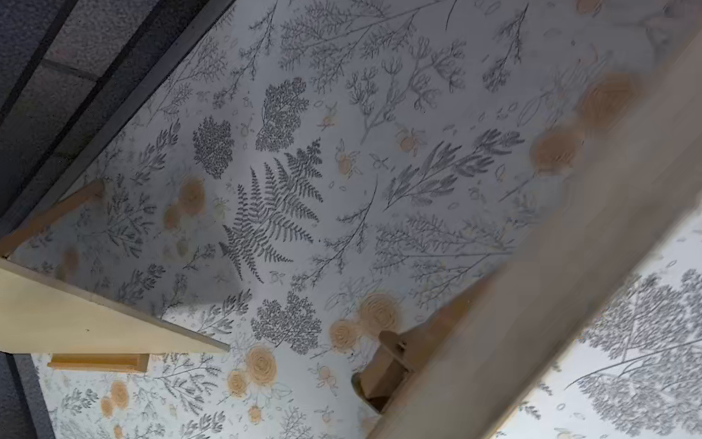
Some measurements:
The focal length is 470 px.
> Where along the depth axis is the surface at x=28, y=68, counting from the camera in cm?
I'd say 48.0 cm.
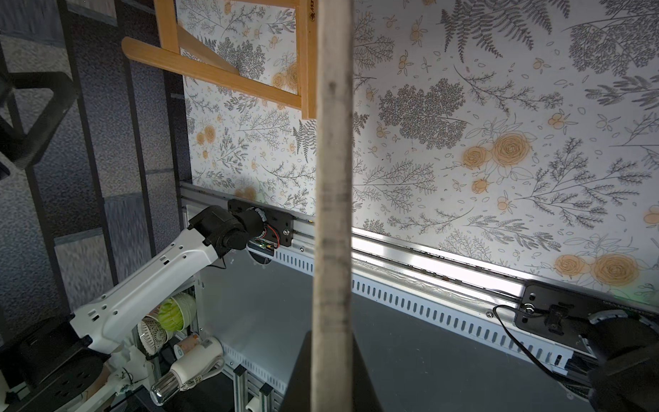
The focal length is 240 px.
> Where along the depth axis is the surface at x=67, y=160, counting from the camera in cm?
I'd say 49.0 cm.
